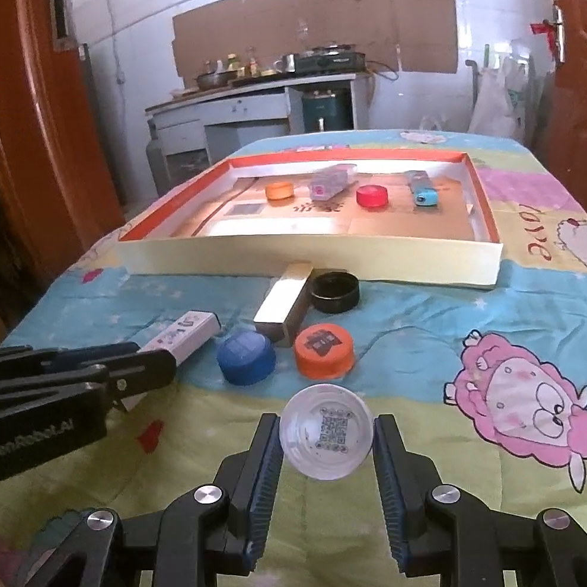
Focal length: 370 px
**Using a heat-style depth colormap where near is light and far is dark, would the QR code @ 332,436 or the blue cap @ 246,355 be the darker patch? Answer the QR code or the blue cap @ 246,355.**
the blue cap

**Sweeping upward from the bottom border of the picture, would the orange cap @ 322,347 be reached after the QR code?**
yes

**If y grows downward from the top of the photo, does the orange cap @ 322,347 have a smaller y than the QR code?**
yes

